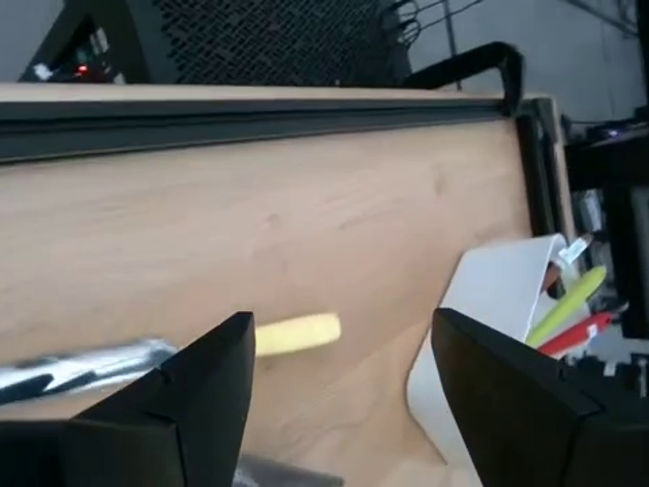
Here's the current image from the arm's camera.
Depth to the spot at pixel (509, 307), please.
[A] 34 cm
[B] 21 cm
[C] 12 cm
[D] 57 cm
A
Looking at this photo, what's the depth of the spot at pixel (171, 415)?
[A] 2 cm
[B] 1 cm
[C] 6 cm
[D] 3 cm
C
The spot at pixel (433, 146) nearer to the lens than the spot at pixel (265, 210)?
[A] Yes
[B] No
B
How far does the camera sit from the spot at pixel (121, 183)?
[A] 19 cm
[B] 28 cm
A
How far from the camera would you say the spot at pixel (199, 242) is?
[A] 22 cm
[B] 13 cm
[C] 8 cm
A
